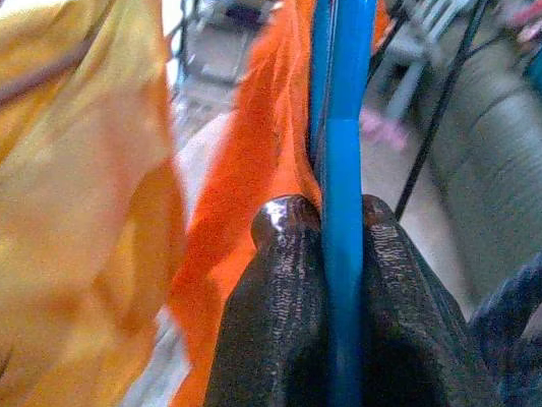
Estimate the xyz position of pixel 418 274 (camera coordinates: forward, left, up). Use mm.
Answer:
(66, -24, -11)

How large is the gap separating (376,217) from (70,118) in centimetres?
19.1

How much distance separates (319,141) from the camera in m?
0.08

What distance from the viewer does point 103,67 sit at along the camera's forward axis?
0.22m

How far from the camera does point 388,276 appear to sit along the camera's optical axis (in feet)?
0.21

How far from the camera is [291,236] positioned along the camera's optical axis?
73 millimetres

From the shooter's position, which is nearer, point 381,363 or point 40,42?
point 381,363

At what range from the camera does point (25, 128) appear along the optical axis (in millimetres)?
203

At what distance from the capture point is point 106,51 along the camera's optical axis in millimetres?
223

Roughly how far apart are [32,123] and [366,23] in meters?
0.19

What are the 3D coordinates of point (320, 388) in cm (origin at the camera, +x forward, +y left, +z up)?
(6.5, -0.8, -2.8)

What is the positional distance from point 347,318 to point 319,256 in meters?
0.01

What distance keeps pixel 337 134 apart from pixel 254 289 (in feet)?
0.11

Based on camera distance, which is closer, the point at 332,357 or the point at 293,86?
the point at 332,357

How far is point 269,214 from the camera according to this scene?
82 mm

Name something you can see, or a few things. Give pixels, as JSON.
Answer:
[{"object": "blue hanger", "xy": [345, 105]}]

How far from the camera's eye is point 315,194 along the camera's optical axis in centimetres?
8.4

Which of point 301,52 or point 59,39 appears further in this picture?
point 59,39
